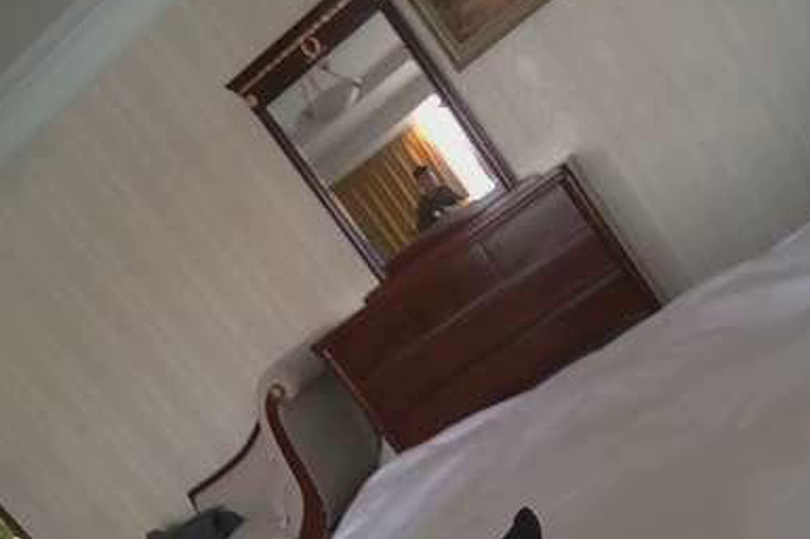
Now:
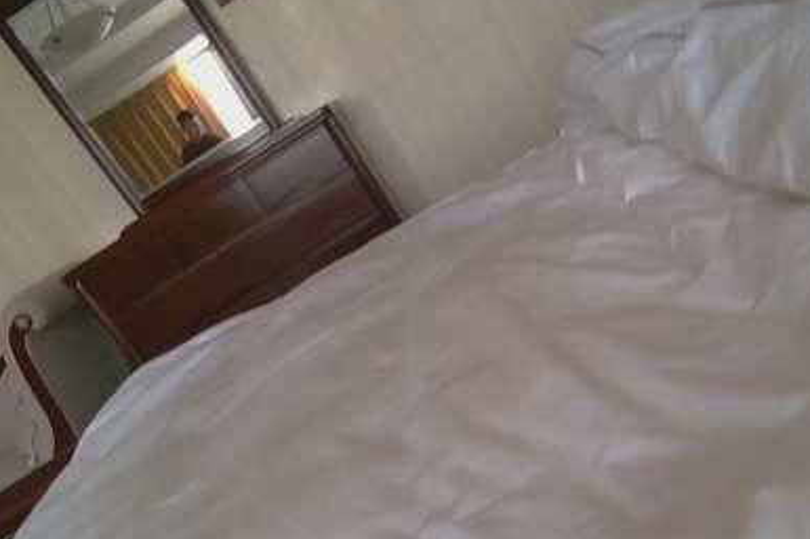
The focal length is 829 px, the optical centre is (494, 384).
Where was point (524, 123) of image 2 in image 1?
[776, 163]
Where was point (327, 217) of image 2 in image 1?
[564, 278]
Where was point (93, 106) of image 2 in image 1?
[338, 170]
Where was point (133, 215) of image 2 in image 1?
[375, 281]
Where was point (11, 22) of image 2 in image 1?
[270, 107]
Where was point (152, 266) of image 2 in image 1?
[393, 333]
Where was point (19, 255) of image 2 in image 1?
[275, 322]
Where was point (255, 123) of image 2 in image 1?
[491, 183]
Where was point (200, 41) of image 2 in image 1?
[435, 99]
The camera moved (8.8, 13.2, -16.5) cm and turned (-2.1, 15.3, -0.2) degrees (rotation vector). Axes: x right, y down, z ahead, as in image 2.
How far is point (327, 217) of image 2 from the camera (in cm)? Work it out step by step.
In image 1: (564, 278)
Lens distortion: small
With the camera's turn undone = (564, 278) rotated by (2.1, -15.3, 0.2) degrees = (341, 245)
Parallax in y = 245 - 217 = 28 px
Pixels from centre = 245 - 384 = -139 px
Depth = (focal length × move down - pixels from centre × move ahead) / parallax = (829 × 13.2 - (-139) × (-16.5)) / 28 = (10942.8 - 2293.5) / 28 = 8649.3 / 28 = 308.9 cm
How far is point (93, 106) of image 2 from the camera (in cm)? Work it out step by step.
In image 1: (338, 170)
Lens distortion: small
With the camera's turn undone = (338, 170) rotated by (2.1, -15.3, 0.2) degrees = (88, 114)
Parallax in y = 114 - 106 = 8 px, too small to triangulate
Estimated depth ≈ 317.5 cm
